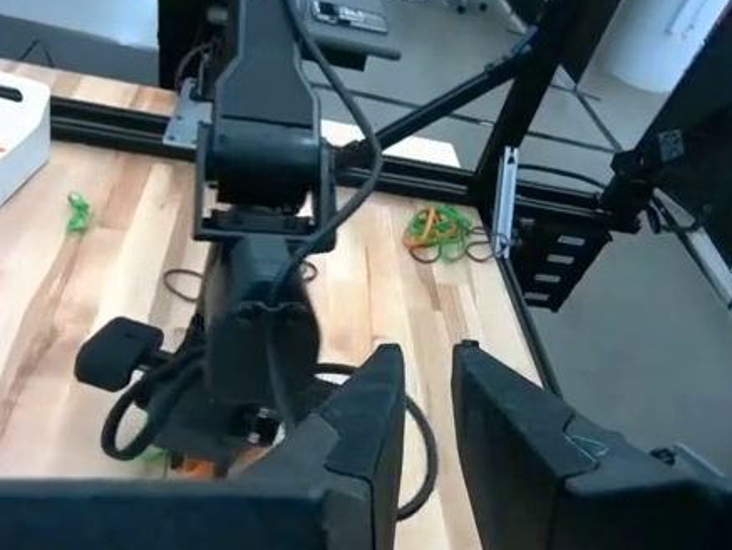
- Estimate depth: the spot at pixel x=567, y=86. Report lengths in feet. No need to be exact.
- The range from the camera to the spot at pixel x=567, y=86 is 13 feet.
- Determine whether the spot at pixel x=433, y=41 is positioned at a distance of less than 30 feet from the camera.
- Yes.
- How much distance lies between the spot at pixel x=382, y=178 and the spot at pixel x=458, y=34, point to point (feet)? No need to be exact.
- The real-world distance between the spot at pixel x=382, y=178 and the spot at pixel x=458, y=34 is approximately 13 feet.
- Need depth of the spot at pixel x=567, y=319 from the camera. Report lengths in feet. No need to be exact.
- The distance between the lens and the spot at pixel x=567, y=319 is 7 feet.
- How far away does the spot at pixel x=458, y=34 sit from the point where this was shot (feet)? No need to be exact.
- Seen from the camera, the spot at pixel x=458, y=34 lies at a depth of 14 feet.
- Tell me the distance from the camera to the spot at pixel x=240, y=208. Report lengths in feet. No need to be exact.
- Measured from the camera, the spot at pixel x=240, y=208 is 1 foot away.
